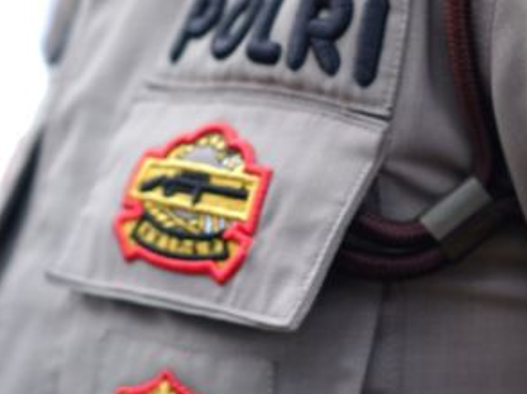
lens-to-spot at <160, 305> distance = 73.2 cm
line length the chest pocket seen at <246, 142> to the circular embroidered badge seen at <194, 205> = 2.8 cm
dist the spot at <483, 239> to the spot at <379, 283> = 3.7 cm
